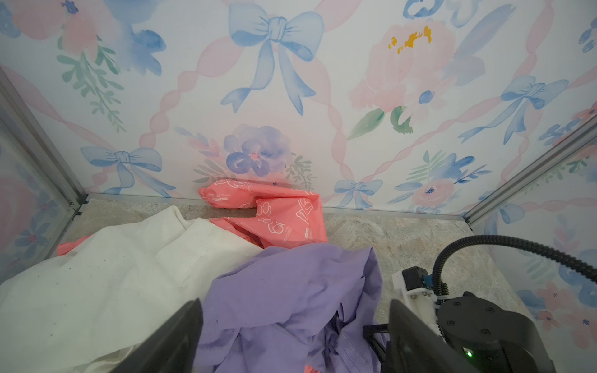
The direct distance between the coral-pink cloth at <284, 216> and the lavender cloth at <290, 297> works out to 15.1 centimeters.
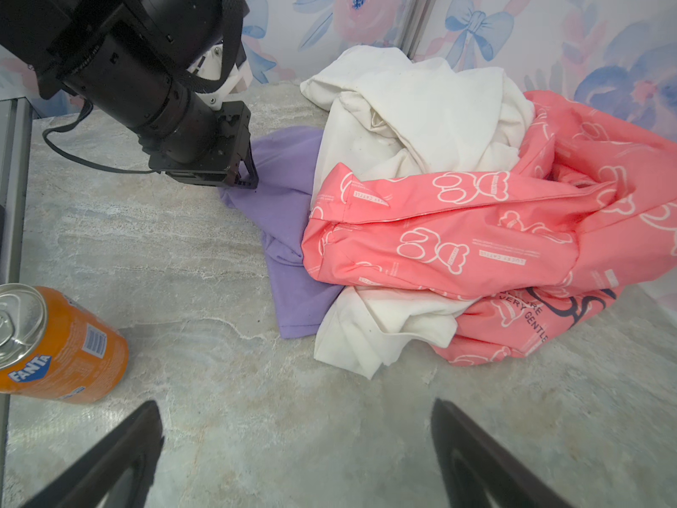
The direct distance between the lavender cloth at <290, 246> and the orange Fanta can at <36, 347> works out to 22.0 centimeters.
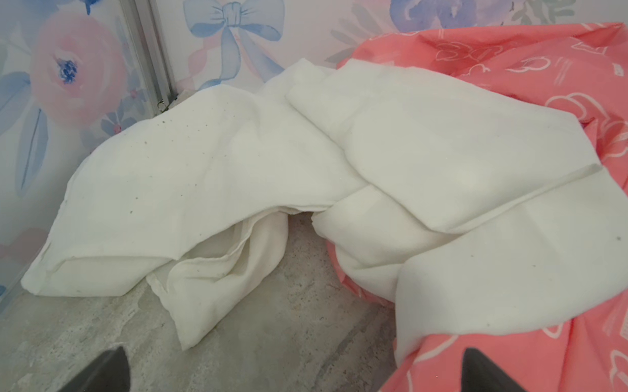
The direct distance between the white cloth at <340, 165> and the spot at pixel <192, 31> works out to 35.8 centimeters.
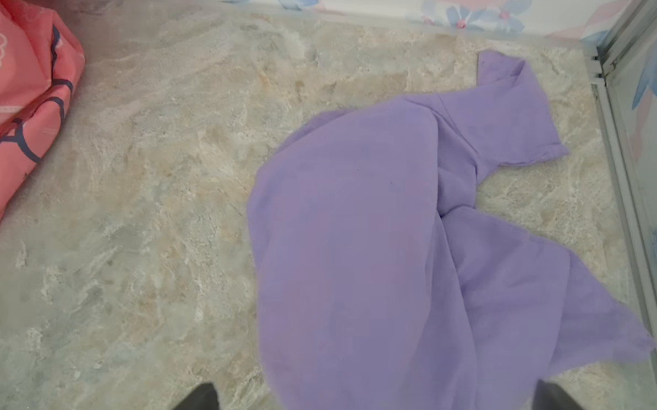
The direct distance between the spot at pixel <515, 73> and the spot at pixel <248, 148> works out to 33.6 centimeters.
